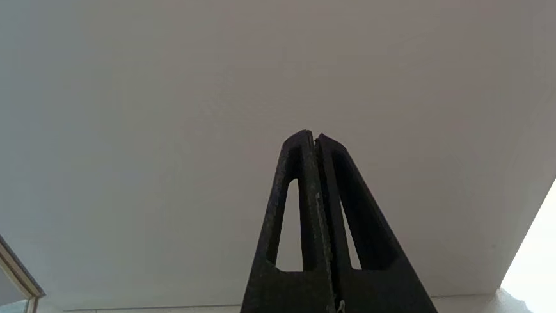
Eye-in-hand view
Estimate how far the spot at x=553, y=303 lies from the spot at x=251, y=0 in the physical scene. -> 35 in
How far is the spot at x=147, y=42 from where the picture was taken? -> 19 in
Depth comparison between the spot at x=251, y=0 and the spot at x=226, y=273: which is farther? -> the spot at x=226, y=273
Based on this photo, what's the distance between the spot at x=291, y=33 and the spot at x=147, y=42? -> 7 in
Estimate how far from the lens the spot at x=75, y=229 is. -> 28 in
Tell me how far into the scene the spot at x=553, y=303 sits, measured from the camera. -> 34 in
